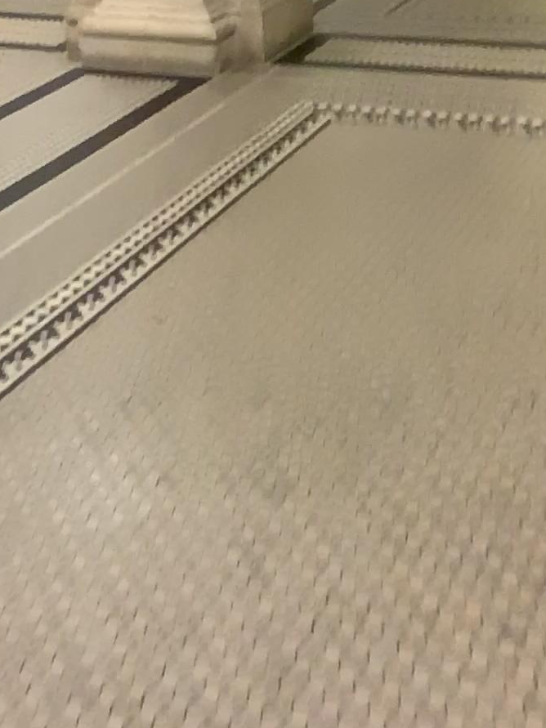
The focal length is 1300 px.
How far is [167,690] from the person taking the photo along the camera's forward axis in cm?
221

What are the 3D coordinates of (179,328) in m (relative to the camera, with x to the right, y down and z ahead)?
(-0.25, -0.09, 3.45)

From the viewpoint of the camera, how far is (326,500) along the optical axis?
2709 mm

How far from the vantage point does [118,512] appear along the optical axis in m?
2.70

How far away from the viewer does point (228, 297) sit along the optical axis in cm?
361

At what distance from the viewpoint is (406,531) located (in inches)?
102

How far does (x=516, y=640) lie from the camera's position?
90.4 inches

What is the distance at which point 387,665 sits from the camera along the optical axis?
2248 mm

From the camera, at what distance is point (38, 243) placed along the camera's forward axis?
3.99 metres

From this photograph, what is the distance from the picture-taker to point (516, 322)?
3.39 metres

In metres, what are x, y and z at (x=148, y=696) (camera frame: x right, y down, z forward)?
(-0.21, 0.55, 2.20)
